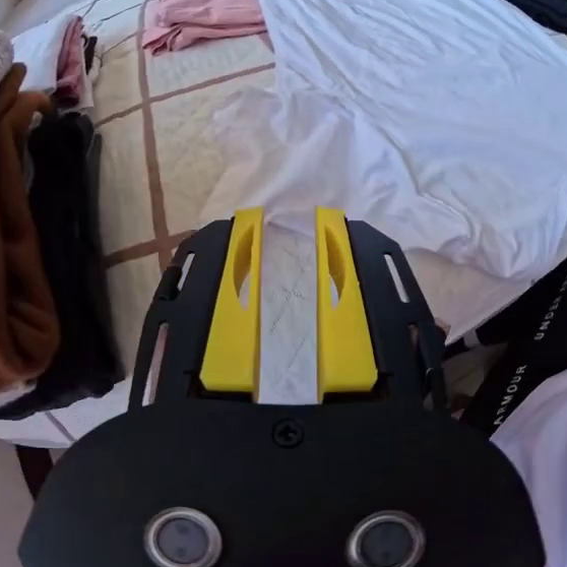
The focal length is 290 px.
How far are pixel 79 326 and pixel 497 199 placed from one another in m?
0.375

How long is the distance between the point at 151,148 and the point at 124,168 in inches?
1.46

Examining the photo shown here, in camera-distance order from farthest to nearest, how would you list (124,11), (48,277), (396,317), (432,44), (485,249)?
1. (124,11)
2. (432,44)
3. (485,249)
4. (48,277)
5. (396,317)

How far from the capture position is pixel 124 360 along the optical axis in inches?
9.02

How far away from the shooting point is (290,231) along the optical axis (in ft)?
0.780

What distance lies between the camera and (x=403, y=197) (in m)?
0.239

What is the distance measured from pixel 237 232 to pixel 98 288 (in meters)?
0.192

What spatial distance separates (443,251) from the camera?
9.17 inches

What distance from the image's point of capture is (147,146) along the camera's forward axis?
0.264 m

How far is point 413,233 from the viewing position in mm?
235

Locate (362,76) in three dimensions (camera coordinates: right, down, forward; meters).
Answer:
(0.097, -0.237, 0.269)

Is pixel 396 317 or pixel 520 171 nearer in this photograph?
pixel 396 317

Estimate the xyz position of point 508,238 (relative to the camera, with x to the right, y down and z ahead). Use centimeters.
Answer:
(22.3, -3.2, 23.0)

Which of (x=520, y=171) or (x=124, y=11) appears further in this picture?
(x=124, y=11)

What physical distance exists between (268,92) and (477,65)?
0.312m

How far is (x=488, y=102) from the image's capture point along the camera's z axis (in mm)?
255

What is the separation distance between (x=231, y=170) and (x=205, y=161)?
36 mm

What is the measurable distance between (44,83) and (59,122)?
12.4cm

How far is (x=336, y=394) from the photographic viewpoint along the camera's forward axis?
0.226 feet

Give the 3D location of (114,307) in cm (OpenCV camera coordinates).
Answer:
(-15.1, 2.8, 23.4)

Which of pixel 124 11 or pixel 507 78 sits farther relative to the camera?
pixel 124 11

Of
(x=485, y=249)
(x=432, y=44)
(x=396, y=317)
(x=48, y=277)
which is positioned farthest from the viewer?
(x=432, y=44)

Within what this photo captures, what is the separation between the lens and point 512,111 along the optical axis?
0.252 meters
